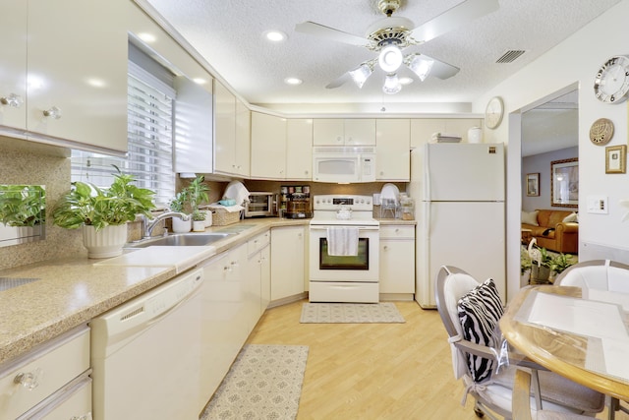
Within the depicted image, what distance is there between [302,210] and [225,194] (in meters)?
0.94

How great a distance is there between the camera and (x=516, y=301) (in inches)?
47.3

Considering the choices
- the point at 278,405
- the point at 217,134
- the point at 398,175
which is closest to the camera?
the point at 278,405

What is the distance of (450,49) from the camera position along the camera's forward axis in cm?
232

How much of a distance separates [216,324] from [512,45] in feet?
9.78

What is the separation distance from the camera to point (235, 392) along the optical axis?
1673mm

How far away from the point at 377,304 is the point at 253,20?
2792mm

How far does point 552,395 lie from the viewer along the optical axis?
1020 mm

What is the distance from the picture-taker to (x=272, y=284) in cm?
288

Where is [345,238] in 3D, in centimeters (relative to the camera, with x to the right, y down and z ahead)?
(32, 30, 294)

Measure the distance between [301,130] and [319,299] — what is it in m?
1.97

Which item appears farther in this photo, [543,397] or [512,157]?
[512,157]

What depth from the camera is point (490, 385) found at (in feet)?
3.63

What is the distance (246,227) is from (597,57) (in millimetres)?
2842

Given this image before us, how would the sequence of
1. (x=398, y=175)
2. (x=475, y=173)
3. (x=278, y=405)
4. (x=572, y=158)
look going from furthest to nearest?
(x=572, y=158)
(x=398, y=175)
(x=475, y=173)
(x=278, y=405)

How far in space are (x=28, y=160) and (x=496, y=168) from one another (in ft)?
11.3

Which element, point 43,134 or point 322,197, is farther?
point 322,197

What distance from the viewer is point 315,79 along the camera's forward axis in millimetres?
2883

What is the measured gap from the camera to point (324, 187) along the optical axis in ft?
12.0

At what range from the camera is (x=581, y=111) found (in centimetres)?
204

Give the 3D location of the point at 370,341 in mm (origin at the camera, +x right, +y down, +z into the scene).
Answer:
(452, 1073, 2283)

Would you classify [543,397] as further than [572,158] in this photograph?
No

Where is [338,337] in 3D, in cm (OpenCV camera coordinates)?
(20, 107, 234)
